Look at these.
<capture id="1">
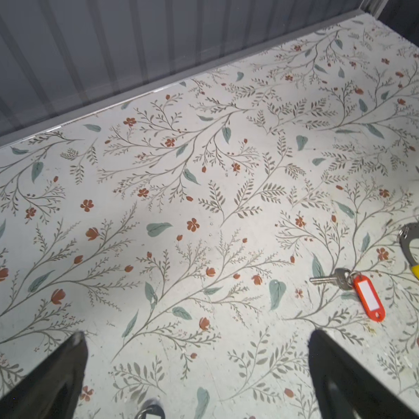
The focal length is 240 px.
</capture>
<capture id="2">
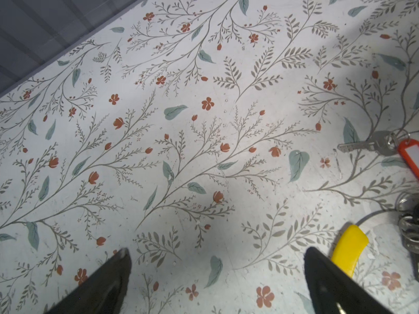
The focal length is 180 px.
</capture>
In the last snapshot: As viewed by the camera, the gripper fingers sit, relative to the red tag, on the left.
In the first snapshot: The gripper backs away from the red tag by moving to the left.
